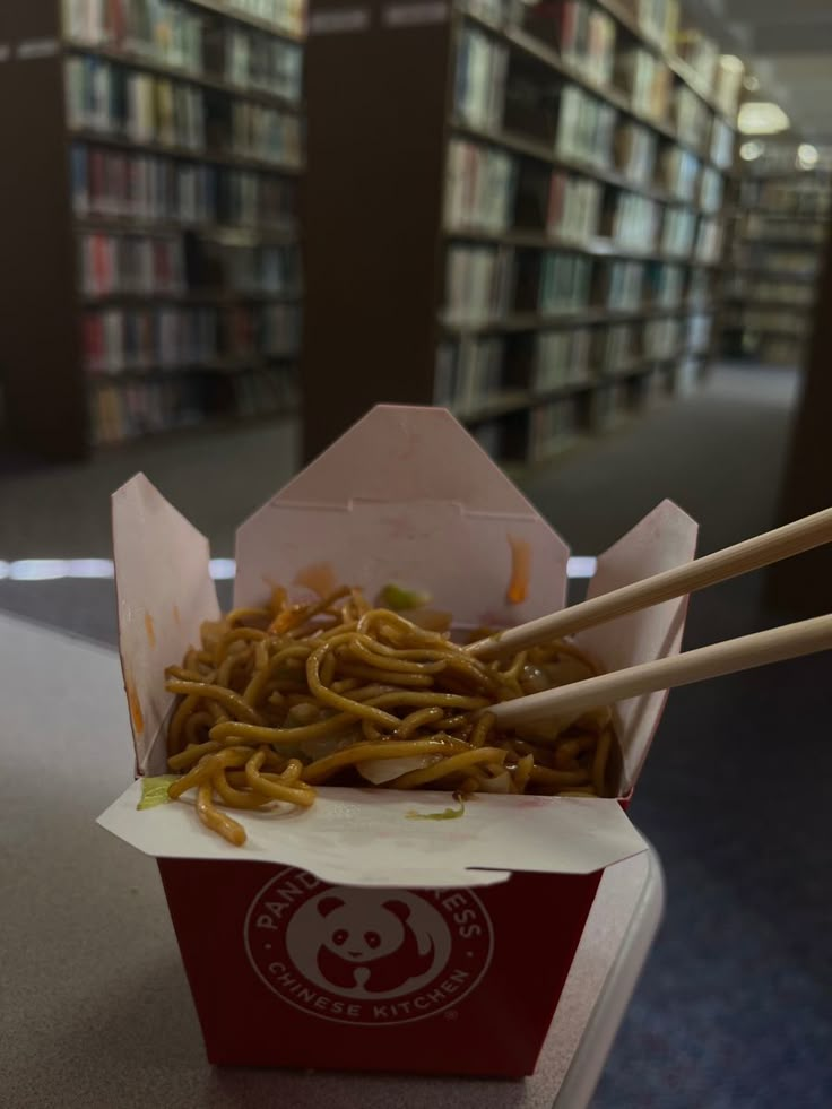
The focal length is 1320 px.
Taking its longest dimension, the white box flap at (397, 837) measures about 4.6 in.
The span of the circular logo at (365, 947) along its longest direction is 2.1 in.
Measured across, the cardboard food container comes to 4.4 in.
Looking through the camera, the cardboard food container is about 10.9 in away.
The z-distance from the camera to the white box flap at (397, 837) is 11.0 in.
